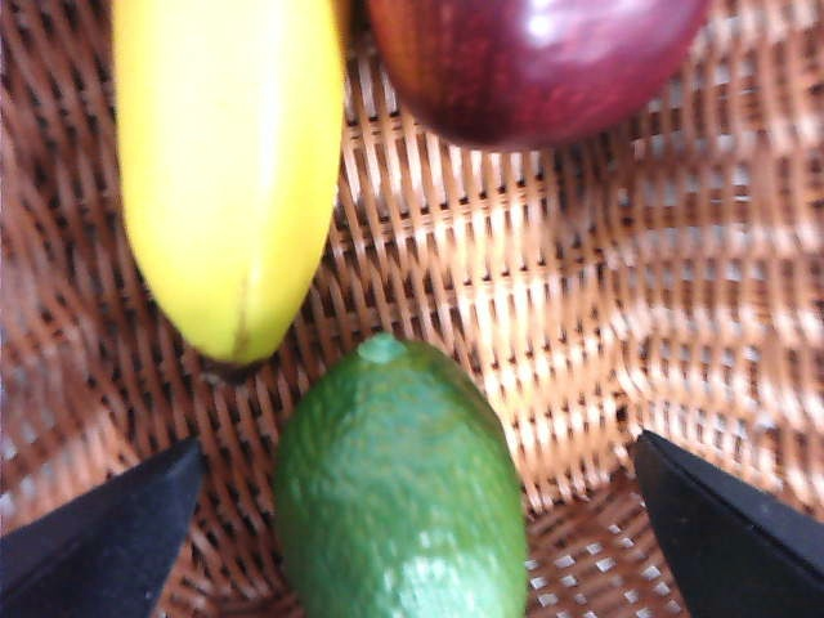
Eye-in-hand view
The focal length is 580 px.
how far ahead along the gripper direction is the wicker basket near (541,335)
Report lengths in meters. ~0.047 m
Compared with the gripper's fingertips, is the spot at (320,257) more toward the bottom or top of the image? top
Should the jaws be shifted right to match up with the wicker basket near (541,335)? yep
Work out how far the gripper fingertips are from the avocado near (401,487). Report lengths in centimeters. ~1.5 cm
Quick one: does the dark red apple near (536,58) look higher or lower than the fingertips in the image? higher
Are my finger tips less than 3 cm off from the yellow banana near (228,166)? nope
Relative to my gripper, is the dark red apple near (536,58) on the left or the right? right
